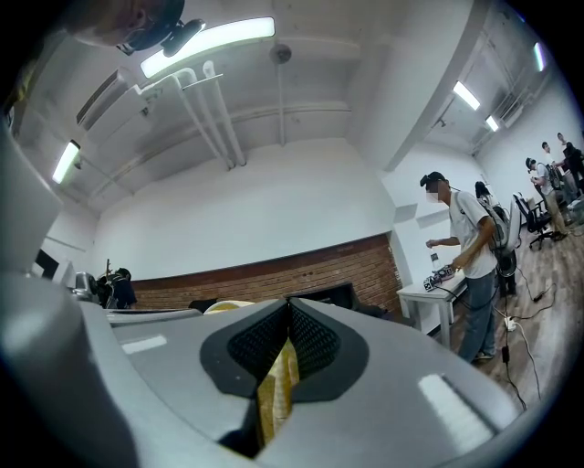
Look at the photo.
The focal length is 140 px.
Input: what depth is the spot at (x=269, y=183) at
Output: roughly 1.68 metres
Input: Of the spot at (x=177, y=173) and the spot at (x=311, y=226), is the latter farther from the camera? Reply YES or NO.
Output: NO
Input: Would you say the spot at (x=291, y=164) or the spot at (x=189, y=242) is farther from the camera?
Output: the spot at (x=291, y=164)
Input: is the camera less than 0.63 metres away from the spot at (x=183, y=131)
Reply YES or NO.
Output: NO
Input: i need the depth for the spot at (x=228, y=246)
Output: roughly 1.44 metres
